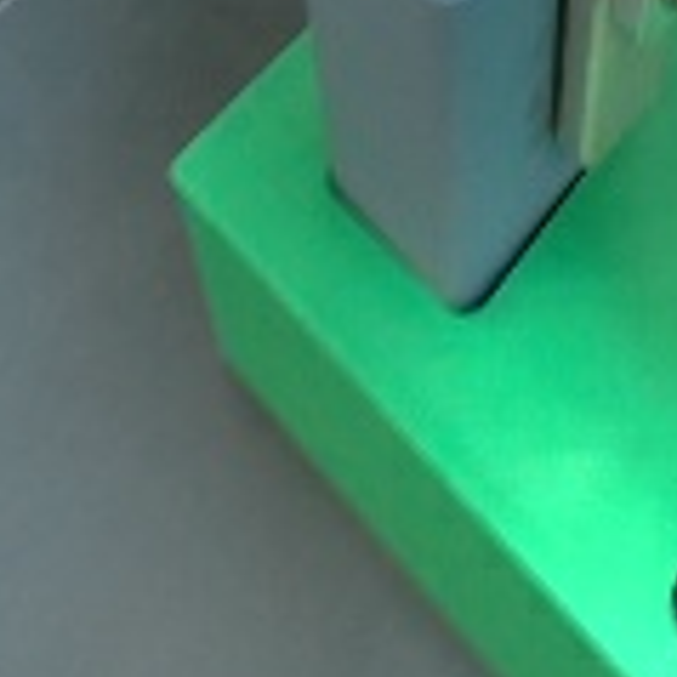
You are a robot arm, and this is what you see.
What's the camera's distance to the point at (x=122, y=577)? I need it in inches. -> Estimated at 7.2 in.
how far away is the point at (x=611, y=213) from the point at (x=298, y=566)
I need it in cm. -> Just about 8.0 cm.
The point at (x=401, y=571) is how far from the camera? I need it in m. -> Approximately 0.179 m.
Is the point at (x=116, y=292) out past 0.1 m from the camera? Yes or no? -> Yes
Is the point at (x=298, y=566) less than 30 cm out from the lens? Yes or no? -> Yes
